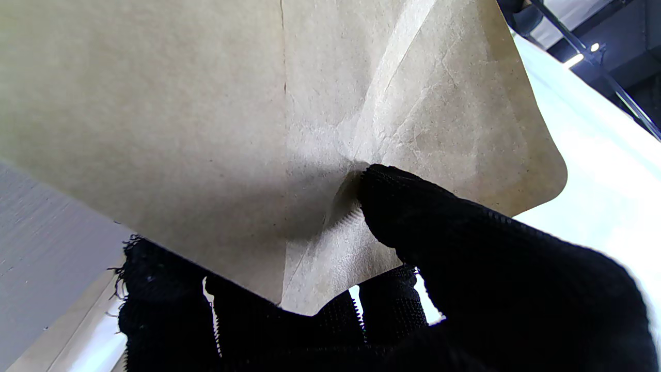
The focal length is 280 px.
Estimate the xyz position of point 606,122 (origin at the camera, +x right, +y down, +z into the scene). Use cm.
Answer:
(84.4, -19.1, 83.3)

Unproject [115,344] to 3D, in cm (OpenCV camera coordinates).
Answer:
(-32.8, 24.8, 43.6)

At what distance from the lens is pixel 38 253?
0.803ft

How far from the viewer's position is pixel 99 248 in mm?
342

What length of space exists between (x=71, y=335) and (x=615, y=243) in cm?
112.8

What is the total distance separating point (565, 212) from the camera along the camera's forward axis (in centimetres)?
67.4

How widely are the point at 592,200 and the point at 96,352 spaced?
1091 mm

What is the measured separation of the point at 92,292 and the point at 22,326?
0.111 m

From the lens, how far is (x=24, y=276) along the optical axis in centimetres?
24.8

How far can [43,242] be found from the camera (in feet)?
0.785

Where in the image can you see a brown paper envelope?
(247,129)

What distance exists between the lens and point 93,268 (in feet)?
1.194

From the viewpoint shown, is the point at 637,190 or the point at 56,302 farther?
the point at 637,190

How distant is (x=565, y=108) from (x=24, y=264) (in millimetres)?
1145

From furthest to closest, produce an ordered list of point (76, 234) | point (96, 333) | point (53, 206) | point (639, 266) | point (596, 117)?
1. point (596, 117)
2. point (639, 266)
3. point (96, 333)
4. point (76, 234)
5. point (53, 206)

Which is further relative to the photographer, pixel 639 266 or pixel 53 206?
pixel 639 266

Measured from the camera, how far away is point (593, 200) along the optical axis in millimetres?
709

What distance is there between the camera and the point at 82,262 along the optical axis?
1.076 ft
